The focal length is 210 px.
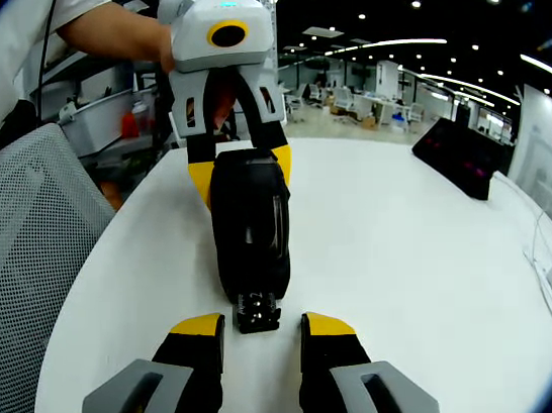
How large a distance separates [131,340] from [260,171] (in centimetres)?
14.1

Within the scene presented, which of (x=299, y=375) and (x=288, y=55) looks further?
(x=288, y=55)

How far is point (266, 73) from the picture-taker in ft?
0.507

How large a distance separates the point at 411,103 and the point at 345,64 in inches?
80.34

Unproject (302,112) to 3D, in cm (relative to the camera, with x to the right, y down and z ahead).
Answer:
(63.2, -214.0, 453.2)

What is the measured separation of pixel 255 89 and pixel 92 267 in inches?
8.77

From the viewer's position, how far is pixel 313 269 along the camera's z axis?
0.534 ft

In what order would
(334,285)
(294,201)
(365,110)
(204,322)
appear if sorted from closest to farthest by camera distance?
(204,322) → (334,285) → (294,201) → (365,110)

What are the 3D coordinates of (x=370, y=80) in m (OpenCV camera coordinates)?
(2.600, -3.394, 4.647)

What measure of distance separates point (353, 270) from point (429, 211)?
16.5cm

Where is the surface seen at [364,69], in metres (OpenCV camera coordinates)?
(2.445, -3.695, 4.559)

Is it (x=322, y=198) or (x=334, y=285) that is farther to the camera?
(x=322, y=198)

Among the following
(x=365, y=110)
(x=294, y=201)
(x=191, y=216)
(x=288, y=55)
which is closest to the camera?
(x=191, y=216)

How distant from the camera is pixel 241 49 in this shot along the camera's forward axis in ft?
0.393

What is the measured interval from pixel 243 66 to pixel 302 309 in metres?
0.191

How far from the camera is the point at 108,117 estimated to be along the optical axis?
0.790 m

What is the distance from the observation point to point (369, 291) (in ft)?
0.468

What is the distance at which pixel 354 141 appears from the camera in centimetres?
47.0

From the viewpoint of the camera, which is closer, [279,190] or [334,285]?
[279,190]

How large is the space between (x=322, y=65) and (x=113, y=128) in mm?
5587

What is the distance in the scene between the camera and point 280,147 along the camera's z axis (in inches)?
6.83

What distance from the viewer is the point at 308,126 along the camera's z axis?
3.578 metres

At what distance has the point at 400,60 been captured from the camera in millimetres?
3934
